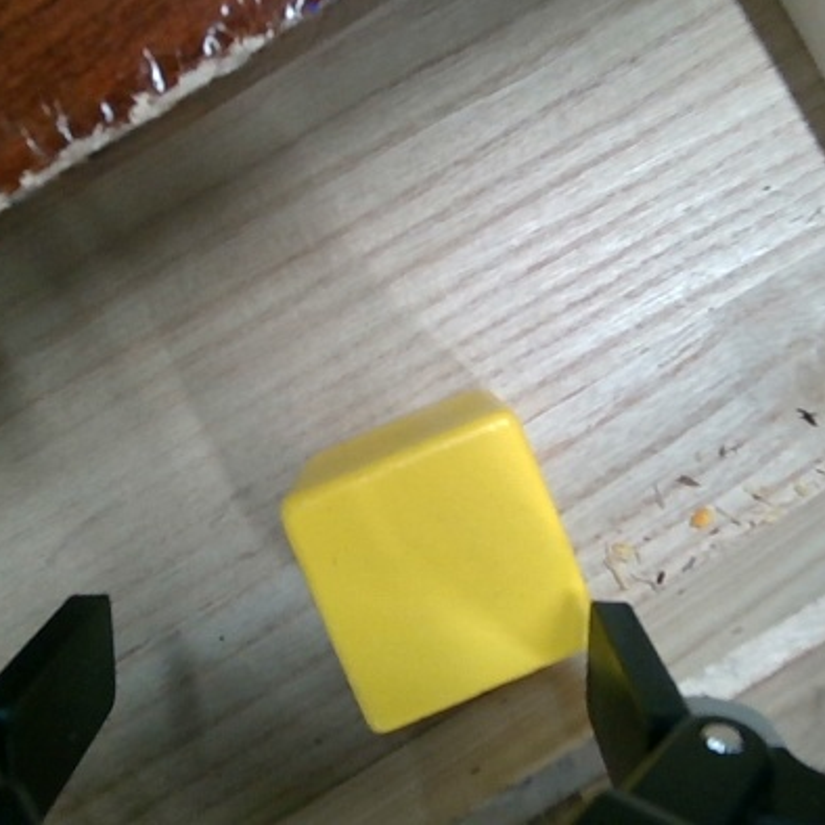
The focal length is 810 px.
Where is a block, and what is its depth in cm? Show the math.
Location: (421, 522)
Edges: (319, 607), (555, 508)
Size in the image = sqrt((555 - 319)**2 + (607 - 508)**2) = 256 px
Physical size ~ 4.9 cm
Distance from the camera = focal length * physical size / size in the image = 810 * 4.9 / 256 = 15.5 cm
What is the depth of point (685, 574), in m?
0.205
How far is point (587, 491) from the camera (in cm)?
20.4
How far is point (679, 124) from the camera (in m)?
0.202
